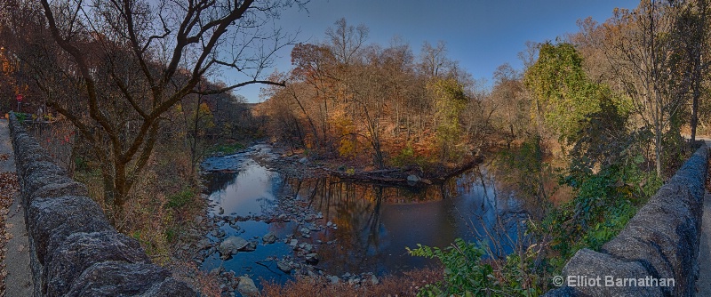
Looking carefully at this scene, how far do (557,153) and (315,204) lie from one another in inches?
493

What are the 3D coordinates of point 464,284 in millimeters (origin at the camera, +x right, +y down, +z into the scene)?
(1056, 1314, 3152)

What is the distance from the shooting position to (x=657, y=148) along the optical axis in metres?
6.40

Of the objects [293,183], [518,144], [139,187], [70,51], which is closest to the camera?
[70,51]

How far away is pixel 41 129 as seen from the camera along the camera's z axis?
39.1 feet

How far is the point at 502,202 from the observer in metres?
13.2

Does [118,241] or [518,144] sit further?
[518,144]

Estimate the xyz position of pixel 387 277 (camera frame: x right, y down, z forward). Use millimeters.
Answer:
(797, 3177, 7988)

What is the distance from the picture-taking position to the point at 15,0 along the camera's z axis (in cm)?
730

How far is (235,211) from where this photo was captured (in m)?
13.1

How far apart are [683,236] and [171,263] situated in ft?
25.8

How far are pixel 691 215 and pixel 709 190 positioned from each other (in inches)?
308

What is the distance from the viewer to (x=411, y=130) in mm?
25672

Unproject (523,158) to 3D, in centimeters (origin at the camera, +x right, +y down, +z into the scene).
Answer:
(623, 38, 1202)

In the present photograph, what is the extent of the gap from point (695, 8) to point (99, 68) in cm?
1506

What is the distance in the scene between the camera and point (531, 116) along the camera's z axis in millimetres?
18406

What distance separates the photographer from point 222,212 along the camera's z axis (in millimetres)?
12648

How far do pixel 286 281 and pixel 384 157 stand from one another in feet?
46.8

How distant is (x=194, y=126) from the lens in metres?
18.4

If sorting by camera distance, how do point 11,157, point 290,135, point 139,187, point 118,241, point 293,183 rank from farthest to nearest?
point 290,135, point 293,183, point 11,157, point 139,187, point 118,241

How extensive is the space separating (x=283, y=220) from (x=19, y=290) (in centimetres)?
866

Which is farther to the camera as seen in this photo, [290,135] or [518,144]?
[290,135]

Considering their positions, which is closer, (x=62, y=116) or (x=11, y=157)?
(x=62, y=116)
